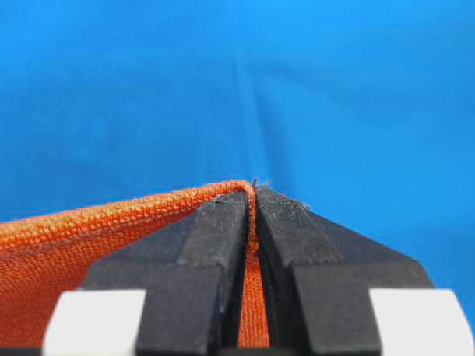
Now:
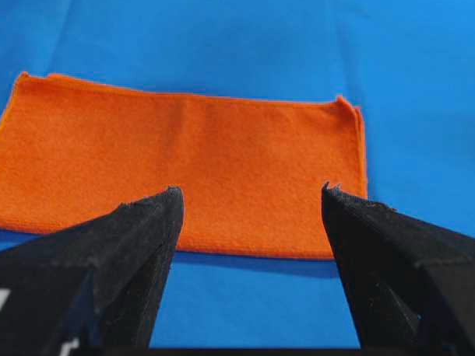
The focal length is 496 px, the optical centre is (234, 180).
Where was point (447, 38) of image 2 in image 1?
[391, 80]
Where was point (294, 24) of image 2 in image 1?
[185, 100]
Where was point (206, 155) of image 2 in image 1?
out of view
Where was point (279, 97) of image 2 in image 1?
hidden
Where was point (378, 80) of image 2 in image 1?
[307, 173]
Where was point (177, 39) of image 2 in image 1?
[25, 160]
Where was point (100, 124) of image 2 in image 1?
out of view
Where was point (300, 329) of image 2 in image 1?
out of view
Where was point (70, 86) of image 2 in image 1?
out of view
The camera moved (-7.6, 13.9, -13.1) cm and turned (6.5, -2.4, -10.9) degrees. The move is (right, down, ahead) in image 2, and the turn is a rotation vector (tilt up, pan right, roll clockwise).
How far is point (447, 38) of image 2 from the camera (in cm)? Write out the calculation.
Same point in image 1: (391, 80)
Lens distortion: small
Corrected for the turn = (391, 80) rotated by (-6.5, 2.4, 10.9) degrees = (423, 169)
Shift in y = 169 - 38 = 131 px
Pixels from centre = 169 - 180 = -11 px
Depth = (focal length · move down - pixels from centre · move ahead) / shift = (496 · 13.9 - (-11) · (-13.1)) / 131 = (6894.4 - 144.1) / 131 = 6750.3 / 131 = 51.5 cm
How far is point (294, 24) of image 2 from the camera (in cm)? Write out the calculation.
Same point in image 1: (185, 100)
Lens distortion: small
Corrected for the turn = (185, 100) rotated by (-6.5, 2.4, 10.9) degrees = (217, 151)
Shift in y = 151 - 24 = 127 px
Pixels from centre = 151 - 180 = -29 px
Depth = (focal length · move down - pixels from centre · move ahead) / shift = (496 · 13.9 - (-29) · (-13.1)) / 127 = (6894.4 - 379.9) / 127 = 6514.5 / 127 = 51.3 cm
